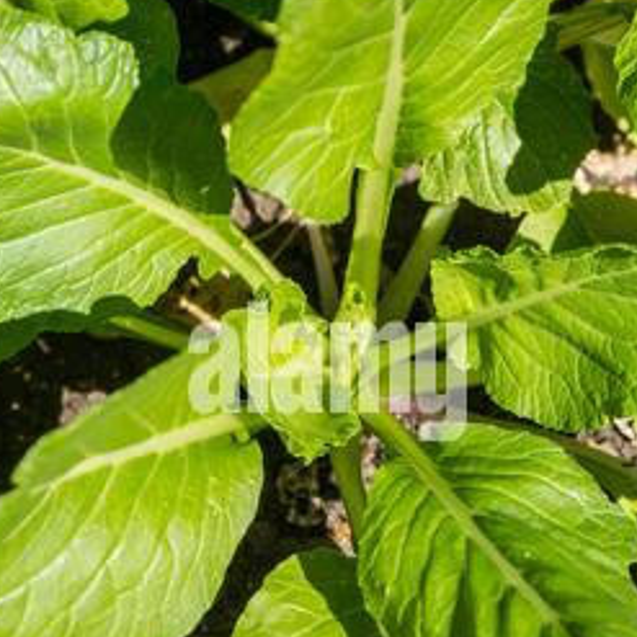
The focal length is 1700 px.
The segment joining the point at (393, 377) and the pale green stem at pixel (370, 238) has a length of 5cm.
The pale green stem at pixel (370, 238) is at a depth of 62cm.
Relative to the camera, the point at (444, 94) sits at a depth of 57cm.
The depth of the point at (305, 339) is 59cm.
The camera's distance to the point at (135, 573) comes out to 56cm.
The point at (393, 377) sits 64cm from the camera.
